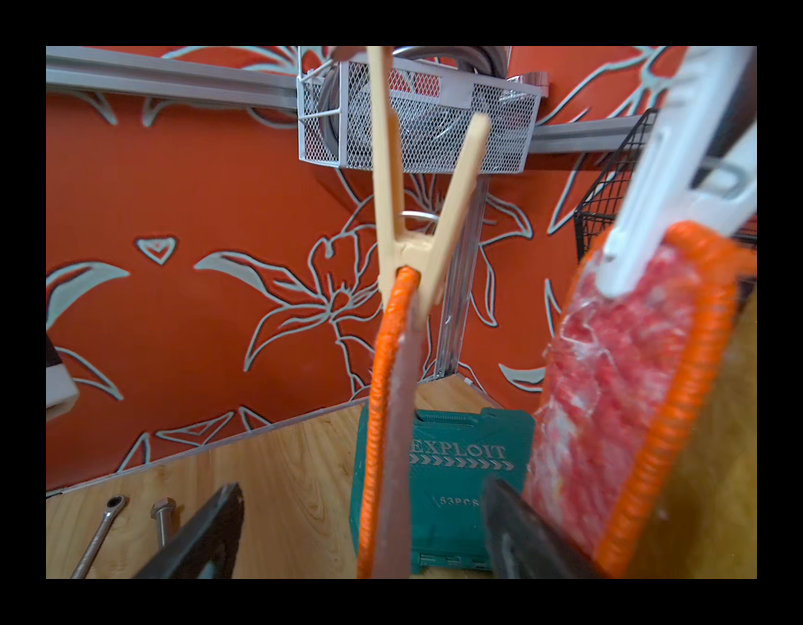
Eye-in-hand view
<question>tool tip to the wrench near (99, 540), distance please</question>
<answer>Approximately 15.6 inches.</answer>
